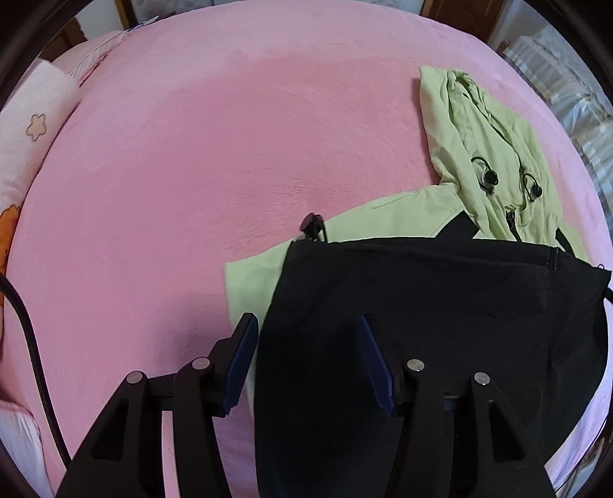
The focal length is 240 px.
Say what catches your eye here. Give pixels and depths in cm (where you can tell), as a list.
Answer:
- black cable [30,344]
- pink bed [229,134]: 22.2 cm
- black toggle [312,226]: 17.1 cm
- jacket [440,306]: 15.3 cm
- green hood [478,153]: 20.2 cm
- pillow [34,126]

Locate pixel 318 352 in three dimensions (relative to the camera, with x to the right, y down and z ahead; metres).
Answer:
(0.008, 0.058, 0.141)

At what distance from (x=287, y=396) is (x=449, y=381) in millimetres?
102

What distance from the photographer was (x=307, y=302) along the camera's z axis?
0.499 ft

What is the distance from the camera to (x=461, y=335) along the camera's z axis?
14.6 centimetres

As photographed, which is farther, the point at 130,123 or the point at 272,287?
the point at 130,123

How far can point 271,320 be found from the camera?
14.9 centimetres

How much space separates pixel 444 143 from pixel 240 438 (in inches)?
13.55

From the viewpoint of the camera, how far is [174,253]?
182 millimetres

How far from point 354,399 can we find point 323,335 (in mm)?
48

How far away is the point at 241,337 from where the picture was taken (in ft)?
0.322

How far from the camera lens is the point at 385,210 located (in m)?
0.189

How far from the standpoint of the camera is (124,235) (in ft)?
0.610

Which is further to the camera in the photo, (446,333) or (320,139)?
(320,139)

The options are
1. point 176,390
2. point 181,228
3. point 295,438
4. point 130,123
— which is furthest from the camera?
point 130,123

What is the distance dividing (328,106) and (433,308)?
24.6 centimetres

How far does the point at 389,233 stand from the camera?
17.9cm

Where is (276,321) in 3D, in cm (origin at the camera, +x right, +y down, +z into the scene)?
(-1.8, 3.9, 14.9)
